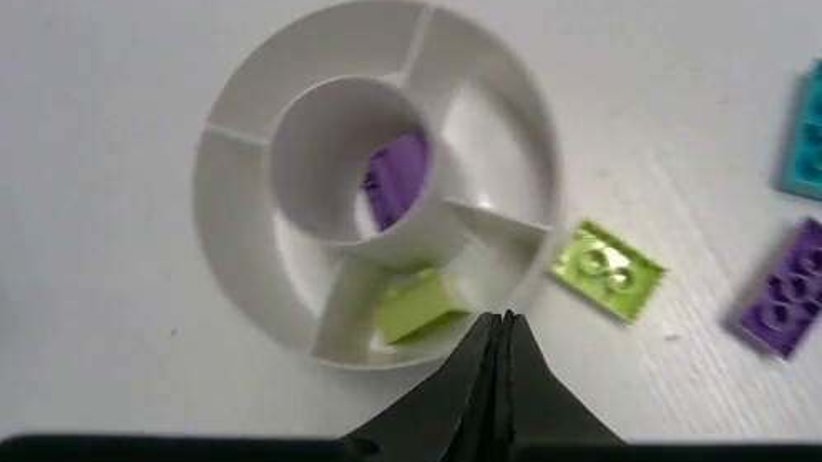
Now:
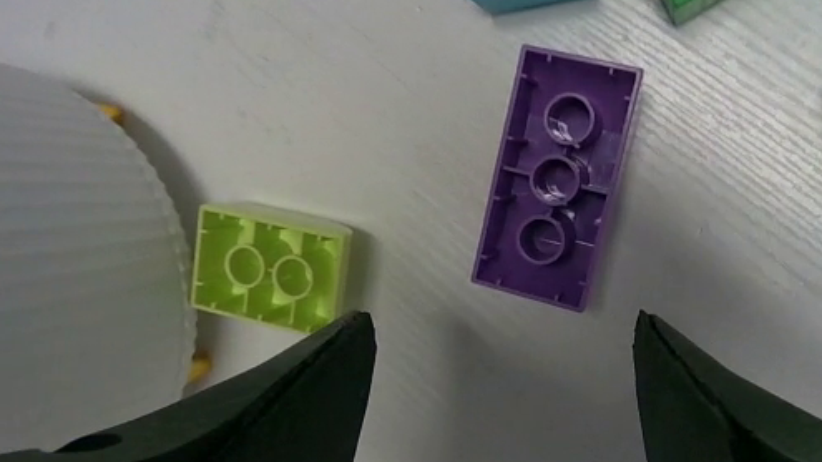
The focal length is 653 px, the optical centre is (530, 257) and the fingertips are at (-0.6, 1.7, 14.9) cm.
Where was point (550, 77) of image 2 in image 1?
[813, 236]
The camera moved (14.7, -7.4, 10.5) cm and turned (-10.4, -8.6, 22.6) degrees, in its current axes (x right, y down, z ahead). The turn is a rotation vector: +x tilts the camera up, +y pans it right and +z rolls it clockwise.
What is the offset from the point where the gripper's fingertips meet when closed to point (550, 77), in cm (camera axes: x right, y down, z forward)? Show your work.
Same point in image 1: (813, 236)
Lens distortion: small
Corrected for the turn = (813, 236) rotated by (10.4, 8.6, -22.6) degrees = (891, -31)
Parallax in x = 891 - 550 = 341 px
Pixels from centre = 891 - 530 = 361 px
Depth = (focal length · move right - pixels from centre · move ahead) / parallax = (653 · 14.7 - 361 · 10.5) / 341 = (9599.1 - 3790.5) / 341 = 5808.6 / 341 = 17.0 cm
Right of the camera = (x - centre x) · depth / focal length = (550 - 530) · 17.0 / 653 = 0.5 cm
Down from the camera = (y - centre y) · depth / focal length = (77 - 257) · 17.0 / 653 = -4.7 cm
Offset = (right, down, depth) - fingertips = (0.5, -4.7, 17.0) - (-0.6, 1.7, 14.9) = (1.1, -6.4, 2.1) cm
Between the fingers? no
